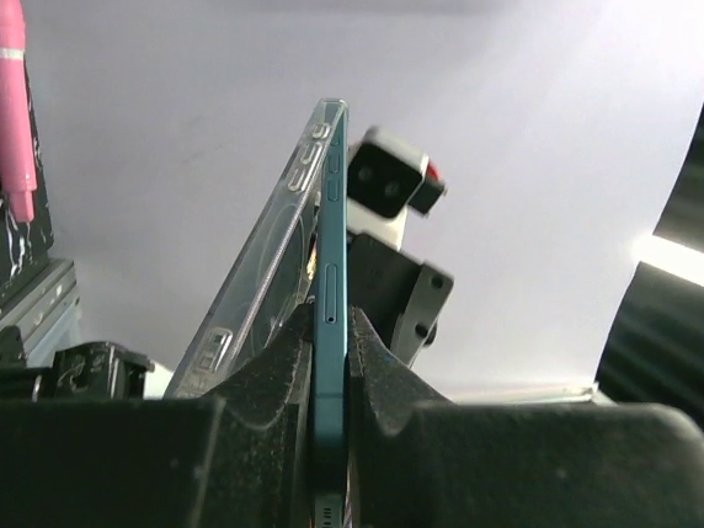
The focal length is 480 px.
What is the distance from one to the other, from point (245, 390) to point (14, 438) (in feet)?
0.167

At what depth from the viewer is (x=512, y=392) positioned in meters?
0.930

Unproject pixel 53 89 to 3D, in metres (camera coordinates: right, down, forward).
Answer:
(-0.376, -0.220, 0.587)

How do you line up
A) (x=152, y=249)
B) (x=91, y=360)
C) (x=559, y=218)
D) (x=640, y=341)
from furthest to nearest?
(x=640, y=341) > (x=559, y=218) > (x=152, y=249) > (x=91, y=360)

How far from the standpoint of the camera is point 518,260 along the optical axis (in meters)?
0.806

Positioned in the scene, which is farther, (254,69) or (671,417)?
(254,69)

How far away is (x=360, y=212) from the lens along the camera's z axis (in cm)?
29.1

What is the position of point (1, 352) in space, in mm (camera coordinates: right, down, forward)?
(-359, 91, 478)

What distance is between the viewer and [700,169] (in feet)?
6.867

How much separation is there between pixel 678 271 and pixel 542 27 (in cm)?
197.2

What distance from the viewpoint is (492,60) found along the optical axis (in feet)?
2.182

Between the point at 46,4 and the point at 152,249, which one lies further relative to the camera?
the point at 152,249

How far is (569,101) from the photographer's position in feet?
2.309

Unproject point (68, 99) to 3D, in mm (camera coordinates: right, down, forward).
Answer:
(-361, -210, 594)

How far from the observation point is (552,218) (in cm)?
78.1

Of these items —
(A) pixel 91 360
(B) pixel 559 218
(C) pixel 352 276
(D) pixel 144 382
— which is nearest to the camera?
(C) pixel 352 276

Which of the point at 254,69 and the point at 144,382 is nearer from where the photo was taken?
the point at 144,382

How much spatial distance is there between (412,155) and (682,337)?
8.384 ft

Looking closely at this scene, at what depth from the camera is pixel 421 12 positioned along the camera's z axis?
629mm

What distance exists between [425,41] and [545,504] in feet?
2.274

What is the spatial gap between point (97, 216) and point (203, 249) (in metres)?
0.151

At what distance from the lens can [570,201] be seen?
773 mm

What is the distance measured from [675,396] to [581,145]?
2.183m
